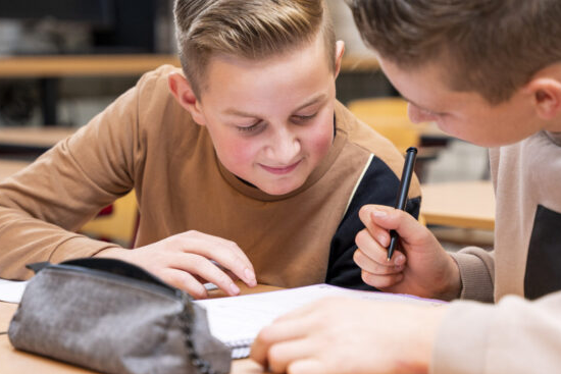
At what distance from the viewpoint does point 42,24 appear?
5118 mm

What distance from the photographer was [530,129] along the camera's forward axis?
953 millimetres

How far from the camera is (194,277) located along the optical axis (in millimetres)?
1199

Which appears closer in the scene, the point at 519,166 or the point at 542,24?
the point at 542,24

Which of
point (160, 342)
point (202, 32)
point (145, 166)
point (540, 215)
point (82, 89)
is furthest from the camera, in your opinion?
point (82, 89)

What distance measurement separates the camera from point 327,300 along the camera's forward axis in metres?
0.87

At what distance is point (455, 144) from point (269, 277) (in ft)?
14.4

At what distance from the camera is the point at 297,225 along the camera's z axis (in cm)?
146

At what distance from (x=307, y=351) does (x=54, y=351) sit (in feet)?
0.73

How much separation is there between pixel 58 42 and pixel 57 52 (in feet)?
0.32

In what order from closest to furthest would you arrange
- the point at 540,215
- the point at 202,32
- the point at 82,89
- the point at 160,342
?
1. the point at 160,342
2. the point at 540,215
3. the point at 202,32
4. the point at 82,89

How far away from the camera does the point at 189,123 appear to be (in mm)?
1549

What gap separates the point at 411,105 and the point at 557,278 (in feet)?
0.82

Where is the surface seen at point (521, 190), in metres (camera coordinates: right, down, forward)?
(0.26, 0.00, 1.12)

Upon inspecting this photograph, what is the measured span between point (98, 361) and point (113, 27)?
4.61 m

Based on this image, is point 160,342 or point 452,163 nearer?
point 160,342

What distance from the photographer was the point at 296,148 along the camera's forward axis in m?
1.29

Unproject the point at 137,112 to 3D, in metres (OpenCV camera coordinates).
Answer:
(-0.22, -0.11, 1.56)

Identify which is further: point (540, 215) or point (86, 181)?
point (86, 181)

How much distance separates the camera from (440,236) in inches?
169

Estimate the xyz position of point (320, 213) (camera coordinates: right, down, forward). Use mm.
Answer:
(57, 37, 1457)

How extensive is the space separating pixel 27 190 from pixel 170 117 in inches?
9.1

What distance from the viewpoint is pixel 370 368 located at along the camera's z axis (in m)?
0.82
